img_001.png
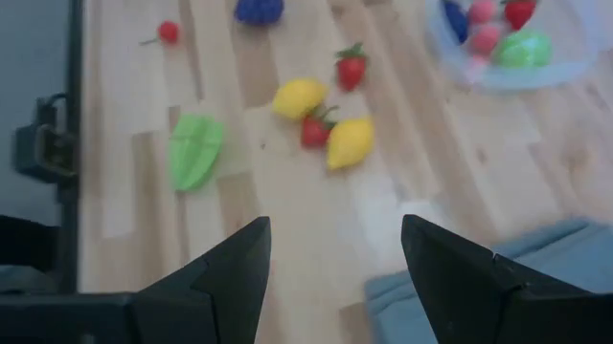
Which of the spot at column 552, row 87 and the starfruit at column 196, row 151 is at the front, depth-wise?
the starfruit at column 196, row 151

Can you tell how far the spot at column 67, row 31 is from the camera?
0.403m

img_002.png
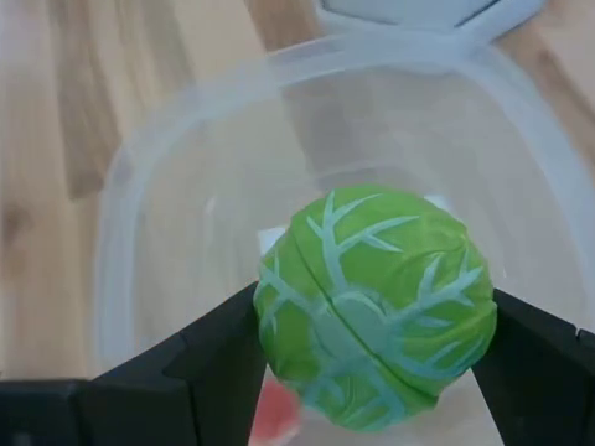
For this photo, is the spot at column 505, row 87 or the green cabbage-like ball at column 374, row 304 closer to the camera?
the green cabbage-like ball at column 374, row 304

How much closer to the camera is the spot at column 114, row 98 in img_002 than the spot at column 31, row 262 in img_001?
0.051m

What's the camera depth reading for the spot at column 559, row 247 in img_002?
0.149m

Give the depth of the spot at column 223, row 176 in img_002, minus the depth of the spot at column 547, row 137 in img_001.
-0.123m

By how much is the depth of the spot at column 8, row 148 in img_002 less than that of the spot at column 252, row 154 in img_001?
0.077m

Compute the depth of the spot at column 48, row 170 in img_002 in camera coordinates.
0.245m

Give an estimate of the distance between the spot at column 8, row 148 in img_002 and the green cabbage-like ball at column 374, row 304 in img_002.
0.274m

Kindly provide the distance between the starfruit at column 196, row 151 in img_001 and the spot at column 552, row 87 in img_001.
0.402m

